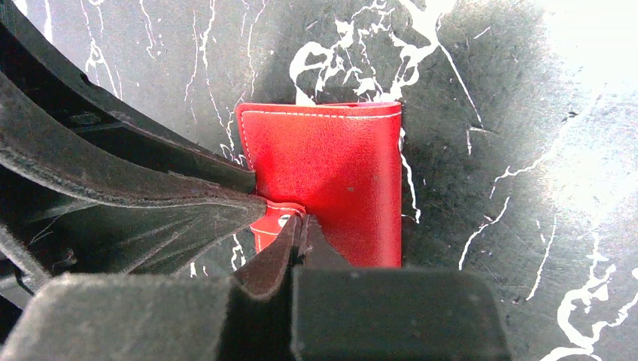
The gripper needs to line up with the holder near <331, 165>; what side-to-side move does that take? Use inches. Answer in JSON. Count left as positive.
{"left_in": -0.5}
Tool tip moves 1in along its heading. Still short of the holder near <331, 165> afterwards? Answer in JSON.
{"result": false}
